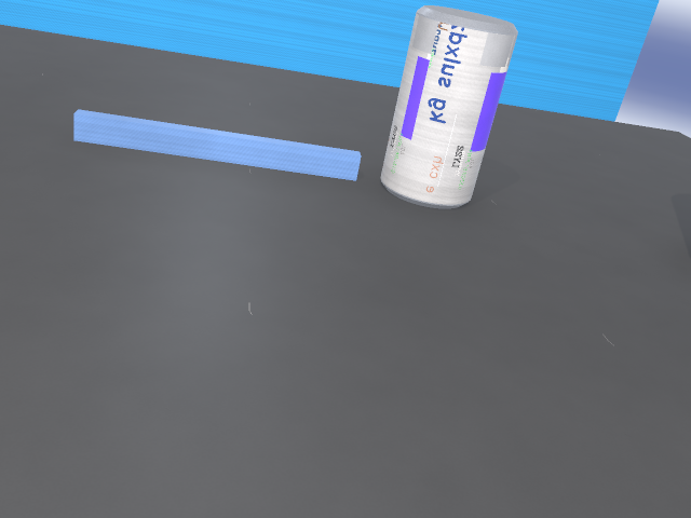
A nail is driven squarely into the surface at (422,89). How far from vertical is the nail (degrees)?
90 deg.
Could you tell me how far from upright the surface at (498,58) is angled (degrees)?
0 deg.
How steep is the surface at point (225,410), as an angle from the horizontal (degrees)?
0 deg.
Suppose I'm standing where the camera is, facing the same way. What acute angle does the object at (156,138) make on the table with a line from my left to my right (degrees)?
5 deg.
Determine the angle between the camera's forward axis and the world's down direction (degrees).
64 deg.
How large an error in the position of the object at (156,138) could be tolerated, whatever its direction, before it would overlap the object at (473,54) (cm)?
1.7 centimetres.
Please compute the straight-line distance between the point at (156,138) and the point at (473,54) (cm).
21.3 centimetres.
